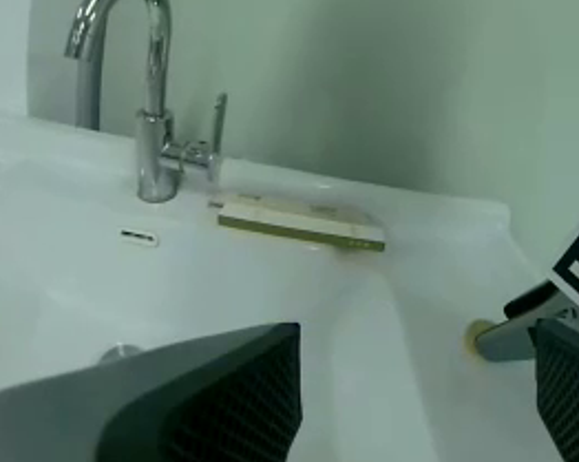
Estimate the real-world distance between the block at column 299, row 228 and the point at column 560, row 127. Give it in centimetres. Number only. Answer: 53
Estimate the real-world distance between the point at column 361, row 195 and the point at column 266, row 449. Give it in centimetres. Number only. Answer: 41
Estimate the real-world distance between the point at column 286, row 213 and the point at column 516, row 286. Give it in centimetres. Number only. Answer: 31
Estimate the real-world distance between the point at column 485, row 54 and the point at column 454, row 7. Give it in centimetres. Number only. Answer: 10
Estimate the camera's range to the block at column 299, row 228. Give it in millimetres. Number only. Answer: 411
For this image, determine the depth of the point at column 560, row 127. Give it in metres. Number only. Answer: 0.47
